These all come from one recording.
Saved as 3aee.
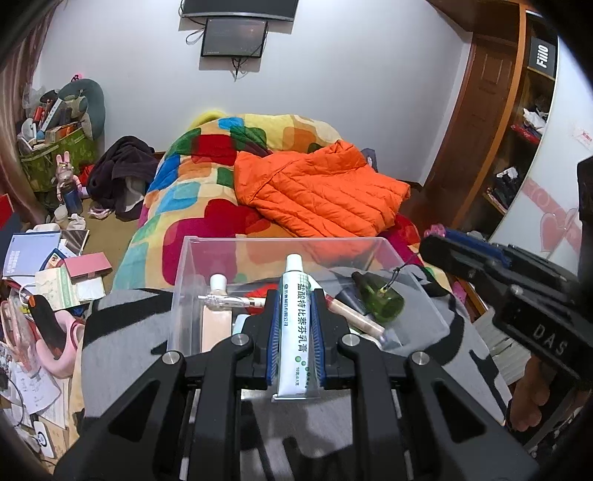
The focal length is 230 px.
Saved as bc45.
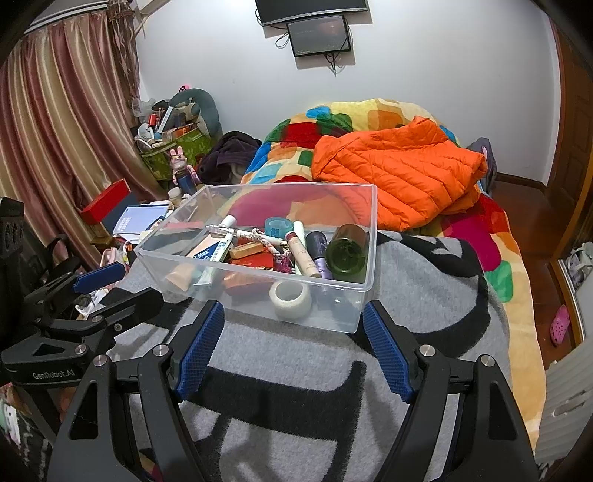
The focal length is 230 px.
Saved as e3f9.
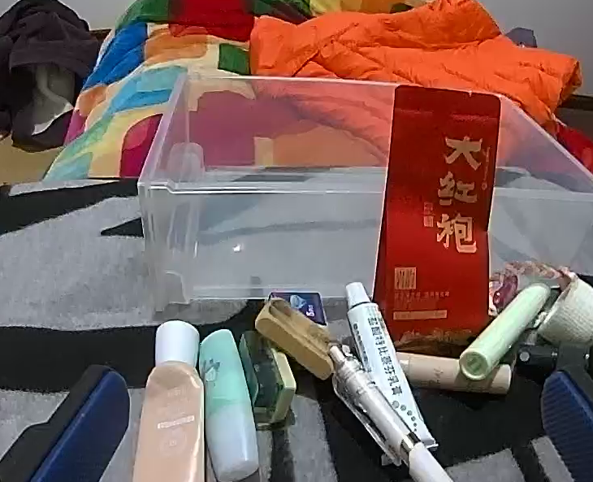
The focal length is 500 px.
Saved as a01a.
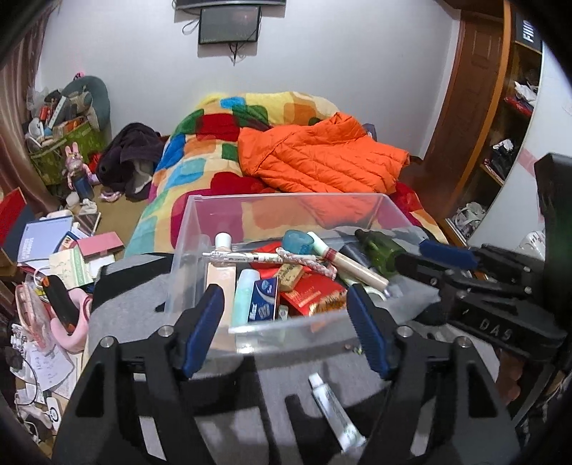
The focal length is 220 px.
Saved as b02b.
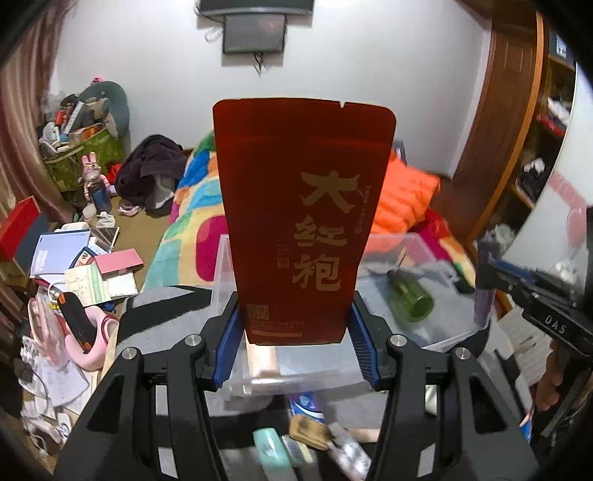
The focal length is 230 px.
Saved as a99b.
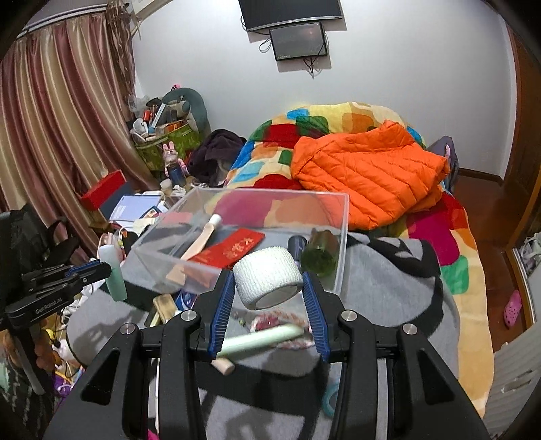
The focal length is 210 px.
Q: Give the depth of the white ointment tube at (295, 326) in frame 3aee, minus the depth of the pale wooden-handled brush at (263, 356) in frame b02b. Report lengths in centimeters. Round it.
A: -10 cm.
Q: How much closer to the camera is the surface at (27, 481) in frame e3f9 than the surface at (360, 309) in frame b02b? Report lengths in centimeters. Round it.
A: 3 cm.
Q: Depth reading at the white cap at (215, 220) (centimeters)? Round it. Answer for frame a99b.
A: 36 cm.
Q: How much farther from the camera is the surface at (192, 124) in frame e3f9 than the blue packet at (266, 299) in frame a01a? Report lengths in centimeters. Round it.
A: 17 cm.
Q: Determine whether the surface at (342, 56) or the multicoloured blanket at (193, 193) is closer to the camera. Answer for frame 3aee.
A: The multicoloured blanket at (193, 193).
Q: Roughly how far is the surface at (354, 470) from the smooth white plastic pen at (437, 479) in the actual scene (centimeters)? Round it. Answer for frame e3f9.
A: 4 cm.
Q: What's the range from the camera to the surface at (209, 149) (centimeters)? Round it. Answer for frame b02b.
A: 69 cm.
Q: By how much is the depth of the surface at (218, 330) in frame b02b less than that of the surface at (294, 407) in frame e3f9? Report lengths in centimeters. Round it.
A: 13 cm.
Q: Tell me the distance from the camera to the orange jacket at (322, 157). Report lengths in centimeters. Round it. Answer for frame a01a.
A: 54 cm.
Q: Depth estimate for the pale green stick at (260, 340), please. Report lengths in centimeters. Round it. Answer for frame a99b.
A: 18 cm.
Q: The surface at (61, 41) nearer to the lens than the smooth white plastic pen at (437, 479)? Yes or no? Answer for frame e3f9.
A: No.
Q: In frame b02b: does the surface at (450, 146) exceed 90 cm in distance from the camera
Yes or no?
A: Yes.
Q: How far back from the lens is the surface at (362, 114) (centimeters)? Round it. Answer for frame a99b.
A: 71 cm.
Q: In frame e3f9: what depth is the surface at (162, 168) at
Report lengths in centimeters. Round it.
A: 24 cm.
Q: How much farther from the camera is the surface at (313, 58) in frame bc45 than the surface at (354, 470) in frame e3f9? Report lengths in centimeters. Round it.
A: 102 cm.
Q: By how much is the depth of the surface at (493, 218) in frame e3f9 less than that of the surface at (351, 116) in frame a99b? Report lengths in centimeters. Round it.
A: 48 cm.
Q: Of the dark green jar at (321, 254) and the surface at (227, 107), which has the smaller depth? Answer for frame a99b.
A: The dark green jar at (321, 254).
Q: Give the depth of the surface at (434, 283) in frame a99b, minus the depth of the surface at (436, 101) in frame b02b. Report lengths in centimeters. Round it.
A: -128 cm.
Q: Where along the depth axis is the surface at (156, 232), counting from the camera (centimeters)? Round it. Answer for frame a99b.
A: 27 cm.
